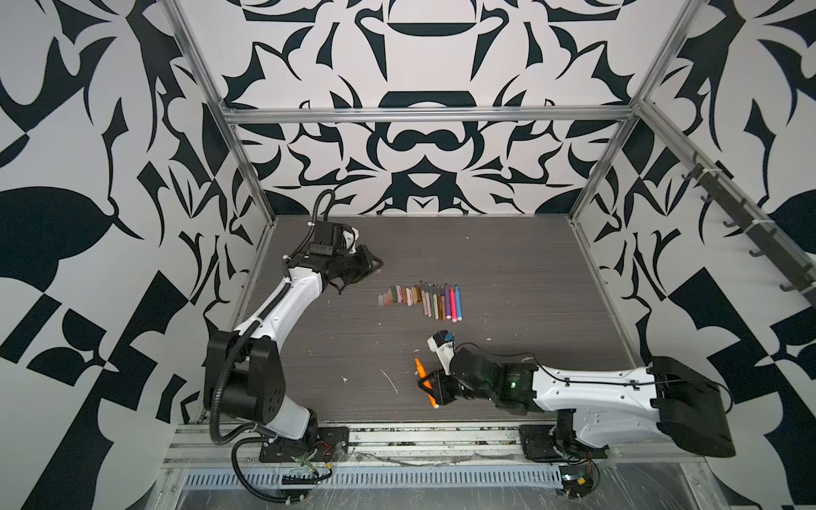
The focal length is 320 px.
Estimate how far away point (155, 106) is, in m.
0.723
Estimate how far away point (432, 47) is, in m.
0.825
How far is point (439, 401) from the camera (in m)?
0.664
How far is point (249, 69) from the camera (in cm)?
86.9
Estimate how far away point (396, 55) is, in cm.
83.9
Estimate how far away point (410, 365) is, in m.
0.875
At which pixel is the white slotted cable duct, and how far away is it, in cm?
(250, 477), 71.3 cm
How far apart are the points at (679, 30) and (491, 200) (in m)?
0.656
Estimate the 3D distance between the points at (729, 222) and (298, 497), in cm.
103.8
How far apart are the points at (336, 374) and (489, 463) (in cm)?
42.8
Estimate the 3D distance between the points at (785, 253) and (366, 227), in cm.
107.1
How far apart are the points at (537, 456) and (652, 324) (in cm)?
49.8
